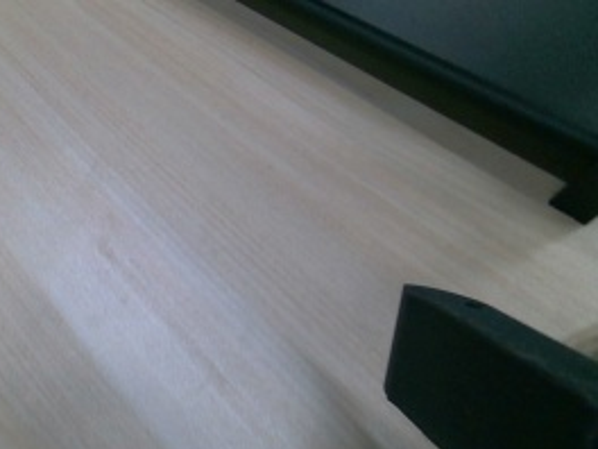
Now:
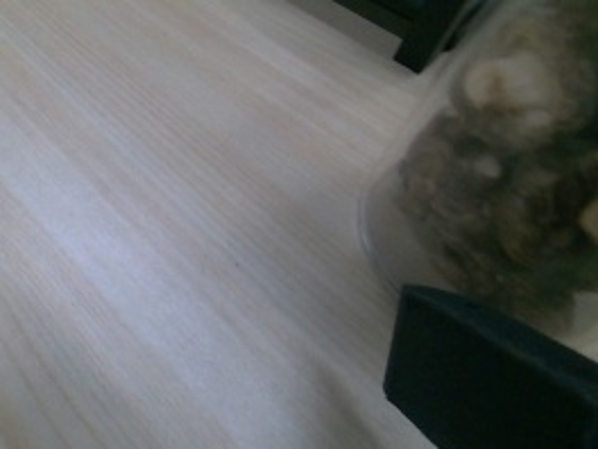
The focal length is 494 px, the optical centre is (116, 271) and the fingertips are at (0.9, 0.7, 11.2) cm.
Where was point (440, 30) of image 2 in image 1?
out of view
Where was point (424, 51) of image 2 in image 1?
[597, 201]
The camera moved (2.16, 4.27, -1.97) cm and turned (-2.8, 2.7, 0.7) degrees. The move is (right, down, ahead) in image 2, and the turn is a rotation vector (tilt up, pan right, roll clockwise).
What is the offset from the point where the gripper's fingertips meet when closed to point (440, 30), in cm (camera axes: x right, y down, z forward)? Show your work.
In image 1: out of view, so can't triangulate
Depth ≈ 14.6 cm
Right of the camera = (x − centre x) × depth ÷ focal length = (440 − 116) × 14.6 ÷ 494 = 9.6 cm
Down from the camera = (y − centre y) × depth ÷ focal length = (30 − 271) × 14.6 ÷ 494 = -7.1 cm
From the fingertips = (right, down, depth) − fingertips = (9.6, -7.1, 14.6) − (0.9, 0.7, 11.2) = (8.7, -7.8, 3.4) cm
Between the fingers? no
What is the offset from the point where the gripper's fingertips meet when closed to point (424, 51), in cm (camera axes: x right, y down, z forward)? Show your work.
In image 1: (597, 201)
Lens distortion: small
Corrected for the turn = (597, 201) rotated by (2.8, -2.7, -0.7) degrees = (556, 174)
Shift in x = 556 − 424 = 132 px
Pixels from centre = 556 − 116 = 440 px
Depth = (focal length × move right − pixels from centre × move ahead) ÷ shift = (494 × 2.16 − 440 × (-1.97)) ÷ 132 = (1067.04 − (-866.8)) ÷ 132 = 1933.84 ÷ 132 = 14.7 cm
Right of the camera = (x − centre x) × depth ÷ focal length = (424 − 116) × 14.7 ÷ 494 = 9.2 cm
Down from the camera = (y − centre y) × depth ÷ focal length = (51 − 271) × 14.7 ÷ 494 = -6.5 cm
From the fingertips = (right, down, depth) − fingertips = (9.2, -6.5, 14.7) − (0.9, 0.7, 11.2) = (8.3, -7.2, 3.5) cm
Between the fingers? no
